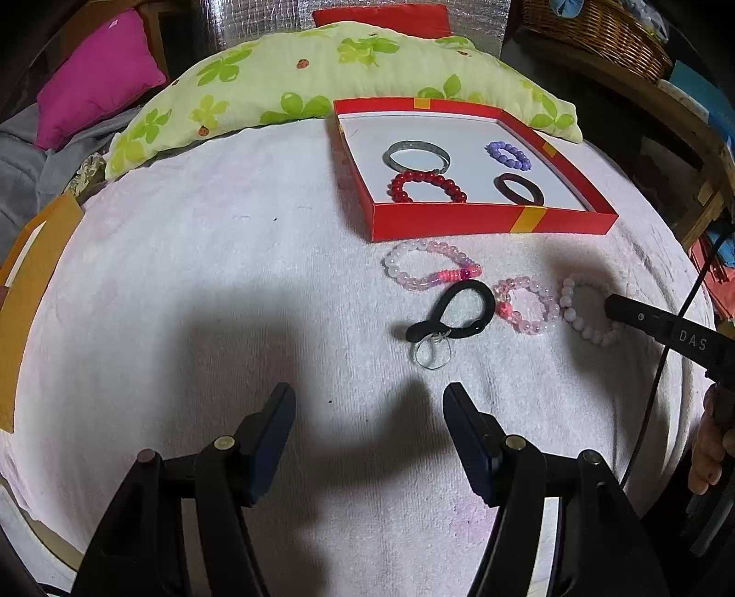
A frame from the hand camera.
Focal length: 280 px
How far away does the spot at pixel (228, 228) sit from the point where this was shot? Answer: 20.1cm
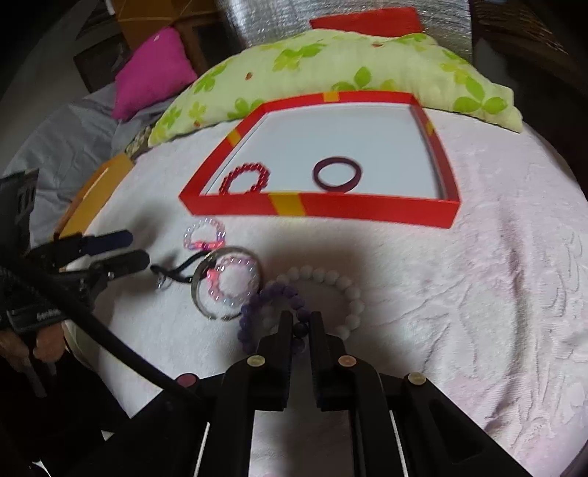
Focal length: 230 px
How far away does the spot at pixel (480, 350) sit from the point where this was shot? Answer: 10.1cm
